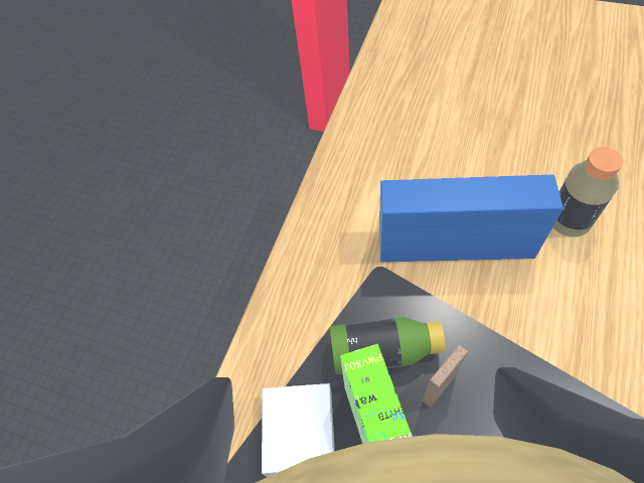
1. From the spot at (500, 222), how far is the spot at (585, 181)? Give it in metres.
0.094 m
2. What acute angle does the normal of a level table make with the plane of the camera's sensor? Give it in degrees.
59°
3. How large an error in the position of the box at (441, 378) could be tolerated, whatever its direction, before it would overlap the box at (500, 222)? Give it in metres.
0.120 m
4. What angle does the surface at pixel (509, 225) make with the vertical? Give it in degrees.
0°
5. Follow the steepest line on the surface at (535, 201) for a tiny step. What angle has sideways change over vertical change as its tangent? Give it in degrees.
90°
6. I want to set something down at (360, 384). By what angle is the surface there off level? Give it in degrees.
0°
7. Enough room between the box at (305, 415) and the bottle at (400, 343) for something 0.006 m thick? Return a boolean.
True
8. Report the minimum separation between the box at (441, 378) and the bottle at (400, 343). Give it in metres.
0.011 m
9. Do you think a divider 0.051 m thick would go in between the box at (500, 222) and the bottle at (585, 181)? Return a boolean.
False
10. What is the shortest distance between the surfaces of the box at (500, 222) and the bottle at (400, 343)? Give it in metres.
0.076 m
